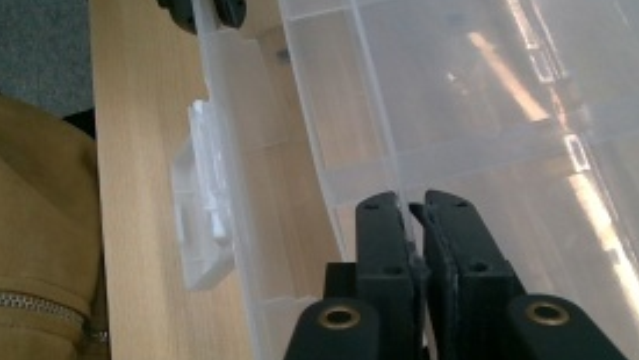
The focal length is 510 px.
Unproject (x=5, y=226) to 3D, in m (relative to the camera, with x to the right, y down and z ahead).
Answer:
(-0.152, 0.023, 0.262)

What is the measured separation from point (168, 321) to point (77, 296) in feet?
0.158

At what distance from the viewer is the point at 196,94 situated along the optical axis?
13.46 inches

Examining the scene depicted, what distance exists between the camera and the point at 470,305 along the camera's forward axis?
7.6 cm

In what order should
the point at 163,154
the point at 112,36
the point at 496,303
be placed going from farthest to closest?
1. the point at 112,36
2. the point at 163,154
3. the point at 496,303

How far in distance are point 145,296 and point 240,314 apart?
5.5cm

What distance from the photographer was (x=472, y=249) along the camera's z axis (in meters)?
0.084

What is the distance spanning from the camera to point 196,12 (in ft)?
0.780

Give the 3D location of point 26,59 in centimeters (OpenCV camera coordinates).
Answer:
(-63.9, -26.5, 118.5)

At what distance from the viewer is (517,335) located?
6.5 cm

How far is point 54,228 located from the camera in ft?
0.926

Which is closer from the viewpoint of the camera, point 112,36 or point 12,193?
point 12,193

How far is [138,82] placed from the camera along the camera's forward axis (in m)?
0.351

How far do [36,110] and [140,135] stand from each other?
0.284 feet

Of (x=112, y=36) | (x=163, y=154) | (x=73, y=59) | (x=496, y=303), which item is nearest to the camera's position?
(x=496, y=303)

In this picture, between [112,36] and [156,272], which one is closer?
[156,272]

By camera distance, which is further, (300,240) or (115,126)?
(115,126)

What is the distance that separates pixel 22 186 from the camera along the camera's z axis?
27.8cm

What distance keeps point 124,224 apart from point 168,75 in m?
0.107

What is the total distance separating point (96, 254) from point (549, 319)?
28.3 cm

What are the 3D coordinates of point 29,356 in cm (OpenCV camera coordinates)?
(-13.2, 8.1, 24.1)

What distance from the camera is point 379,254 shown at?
86 millimetres
